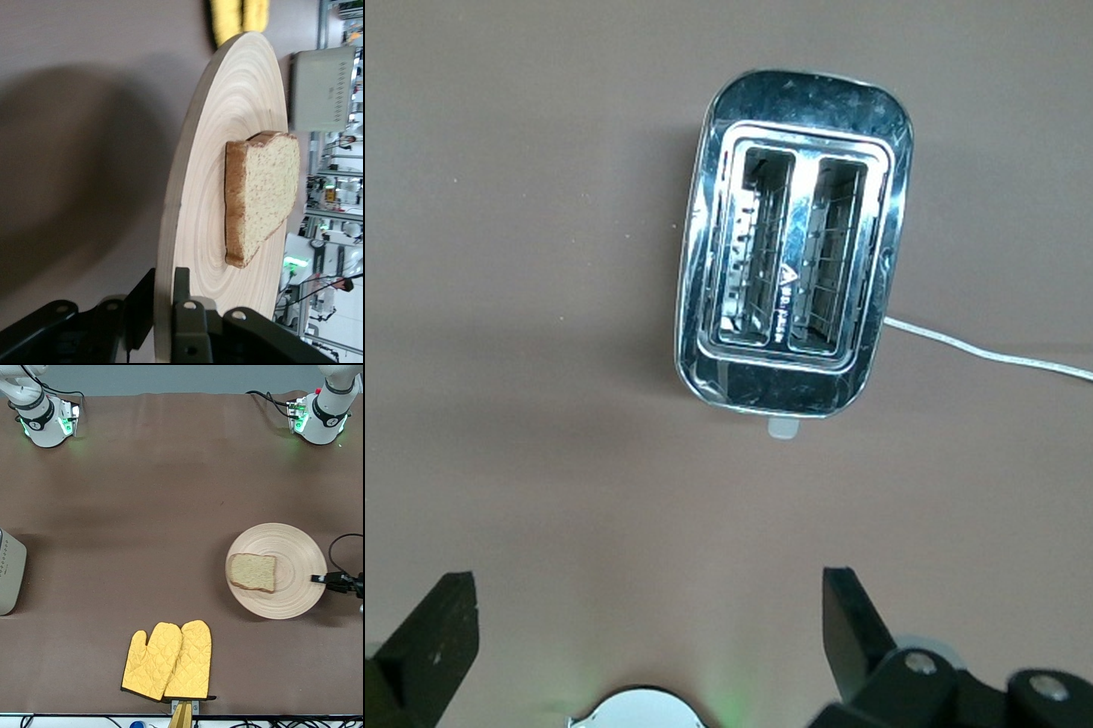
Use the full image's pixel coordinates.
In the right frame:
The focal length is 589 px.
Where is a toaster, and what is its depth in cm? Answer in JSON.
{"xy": [793, 305], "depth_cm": 43.4}
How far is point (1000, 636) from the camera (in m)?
0.686
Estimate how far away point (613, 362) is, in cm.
62.5
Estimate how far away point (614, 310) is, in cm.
61.4
